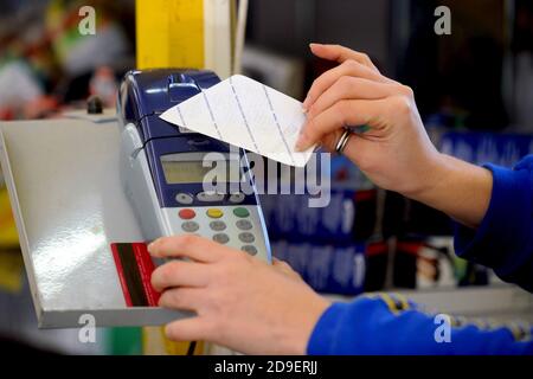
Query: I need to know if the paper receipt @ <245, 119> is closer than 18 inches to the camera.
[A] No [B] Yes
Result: A
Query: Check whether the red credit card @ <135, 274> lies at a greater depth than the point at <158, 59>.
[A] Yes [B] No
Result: B
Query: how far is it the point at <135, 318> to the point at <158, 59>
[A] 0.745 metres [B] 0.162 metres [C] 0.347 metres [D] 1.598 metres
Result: C
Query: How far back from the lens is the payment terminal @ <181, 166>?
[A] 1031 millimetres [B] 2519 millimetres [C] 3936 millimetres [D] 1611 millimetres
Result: A
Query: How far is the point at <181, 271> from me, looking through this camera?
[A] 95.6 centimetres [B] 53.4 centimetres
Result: A
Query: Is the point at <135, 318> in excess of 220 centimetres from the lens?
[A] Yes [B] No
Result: B
